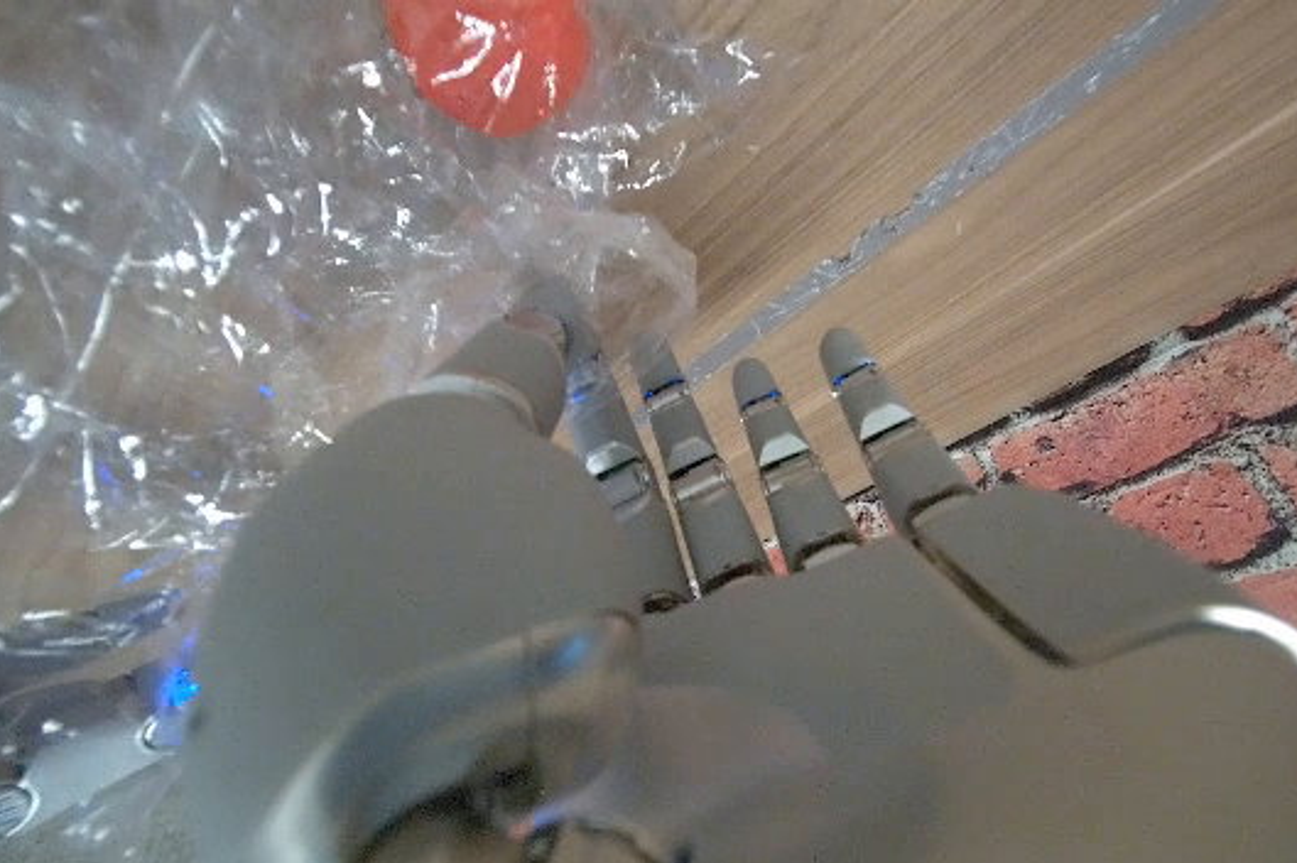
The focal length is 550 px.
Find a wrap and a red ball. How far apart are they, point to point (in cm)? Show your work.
Wrap: at (180, 322), depth: about 18.4 cm
Red ball: at (489, 52), depth: about 14.0 cm
Difference across the image: about 13.1 cm
Depth difference = 18.4 - 14.0 = 4.4 cm
Distance = sqrt(difference across the image^2 + depth difference^2) = sqrt(13.1^2 + 4.4^2) = 13.8 cm
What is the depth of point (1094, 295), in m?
0.323
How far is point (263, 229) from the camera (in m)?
0.163
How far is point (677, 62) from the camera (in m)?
0.165
